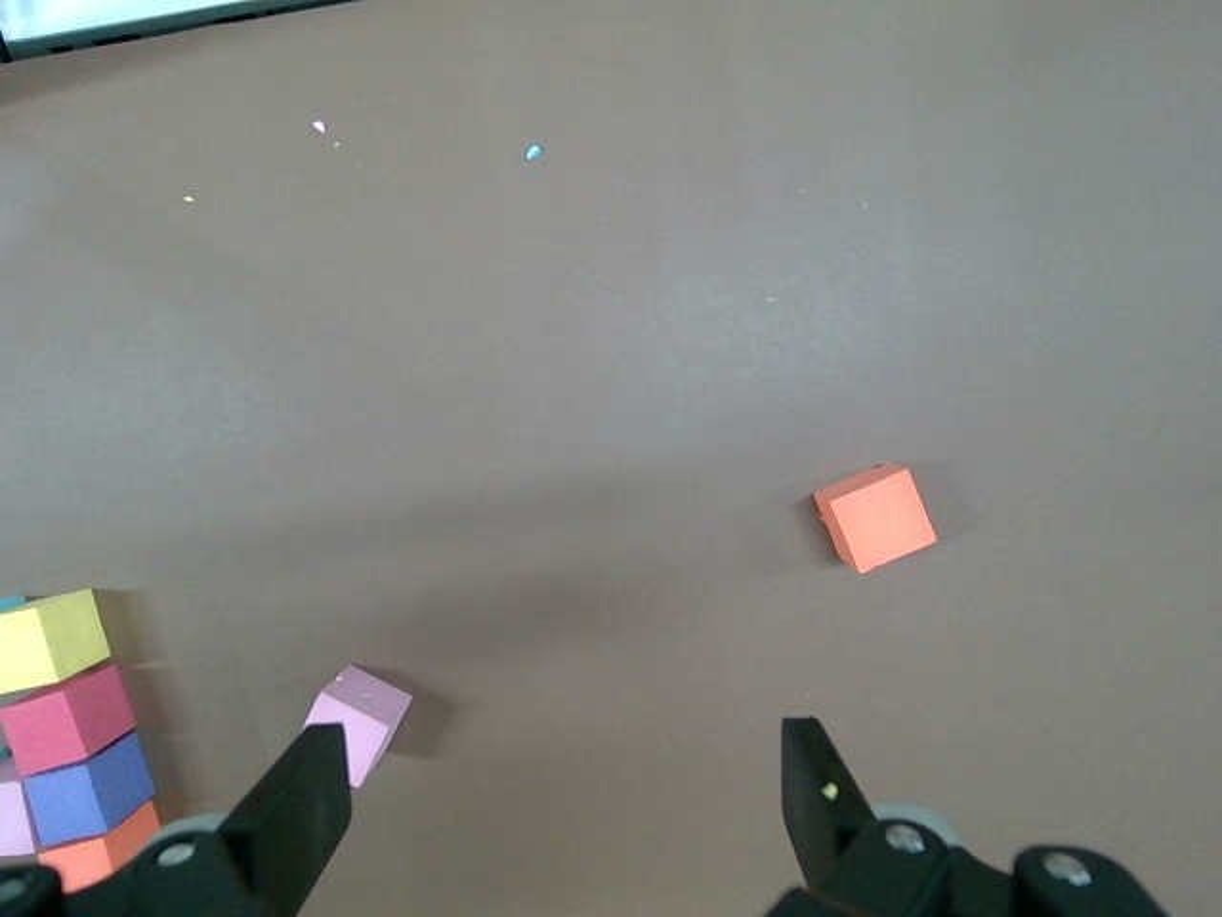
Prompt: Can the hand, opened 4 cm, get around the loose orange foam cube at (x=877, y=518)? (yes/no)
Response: no

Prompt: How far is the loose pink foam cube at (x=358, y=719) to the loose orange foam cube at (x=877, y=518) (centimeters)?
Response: about 42.6 cm

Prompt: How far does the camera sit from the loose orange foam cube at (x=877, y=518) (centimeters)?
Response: about 53.9 cm

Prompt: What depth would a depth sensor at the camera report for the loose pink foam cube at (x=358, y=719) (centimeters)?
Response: about 57.7 cm

